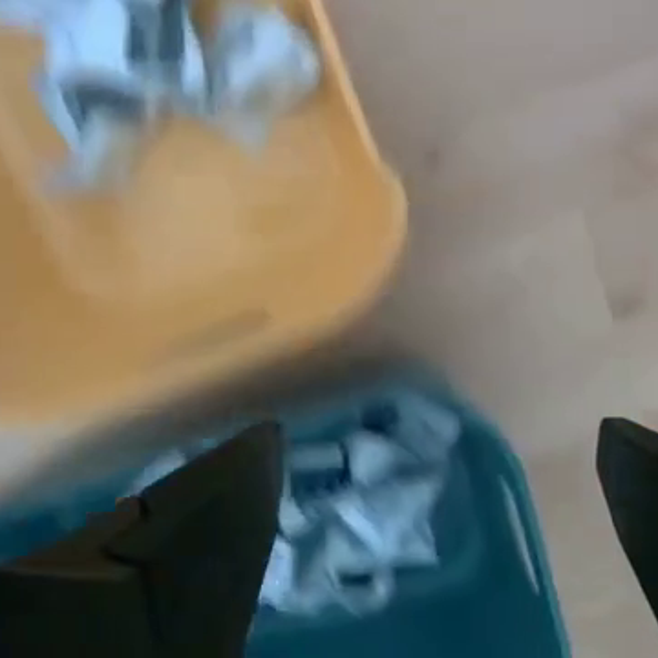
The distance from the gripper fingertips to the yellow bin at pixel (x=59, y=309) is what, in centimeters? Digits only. 16.7
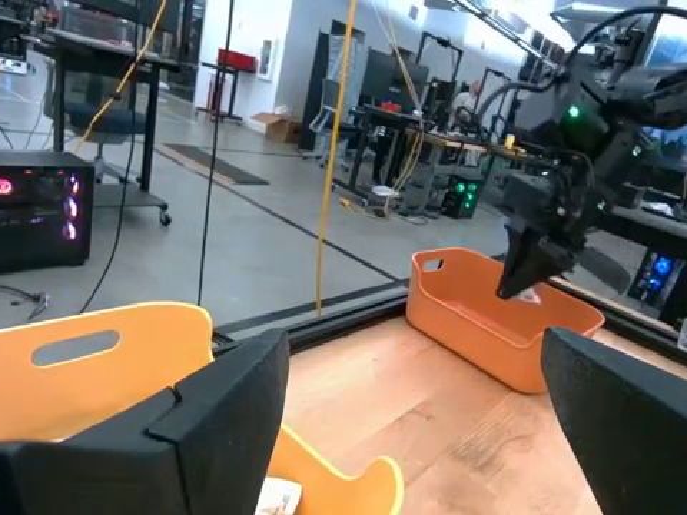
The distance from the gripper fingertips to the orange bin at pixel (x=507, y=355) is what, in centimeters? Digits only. 37.4
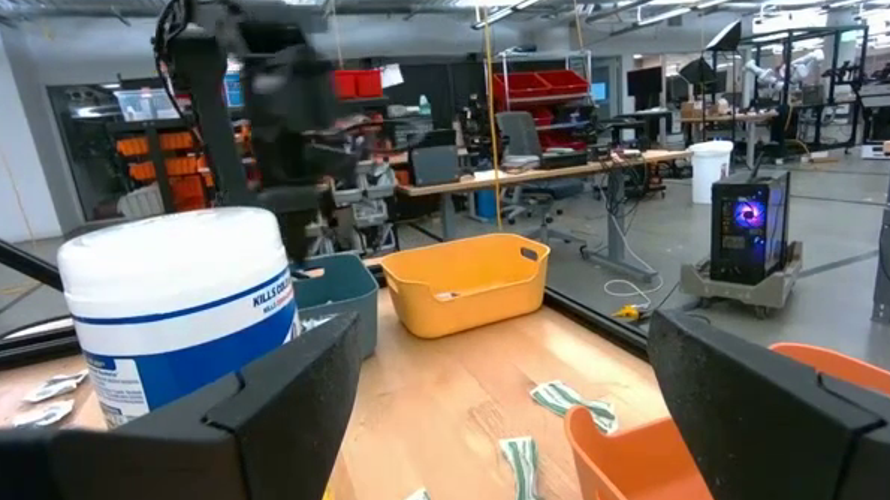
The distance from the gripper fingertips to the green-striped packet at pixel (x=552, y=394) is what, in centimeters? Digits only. 35.9
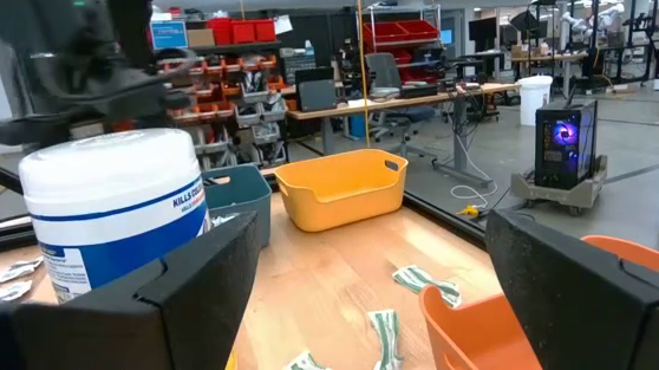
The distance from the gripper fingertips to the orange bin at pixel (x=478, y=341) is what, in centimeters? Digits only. 26.1
